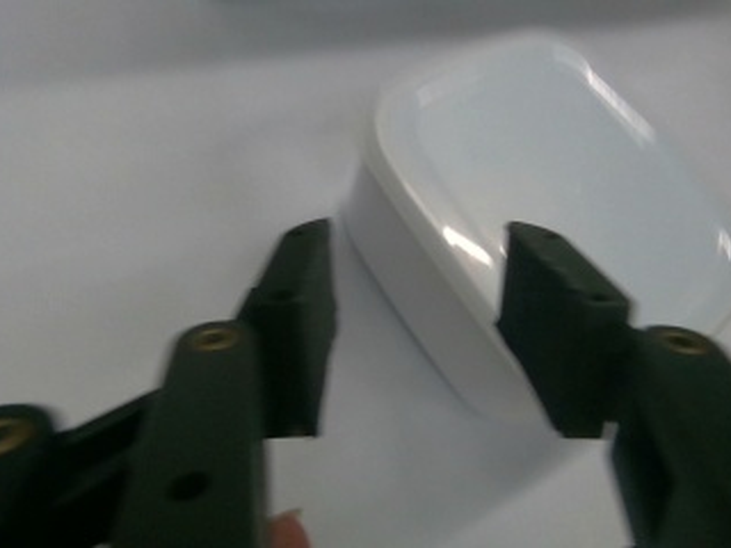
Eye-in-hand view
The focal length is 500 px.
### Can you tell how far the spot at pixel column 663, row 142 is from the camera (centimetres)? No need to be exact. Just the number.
18

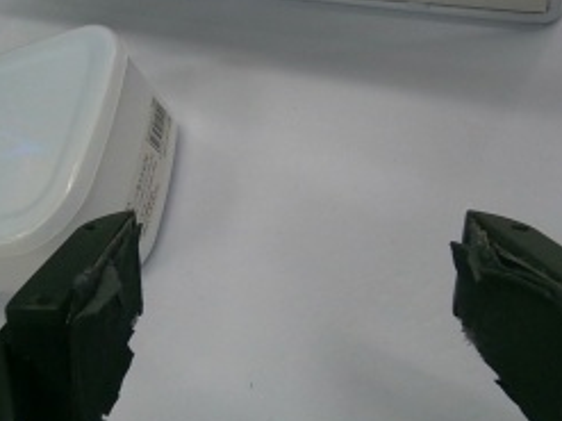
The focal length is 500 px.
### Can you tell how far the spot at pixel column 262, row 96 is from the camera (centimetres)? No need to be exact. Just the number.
25

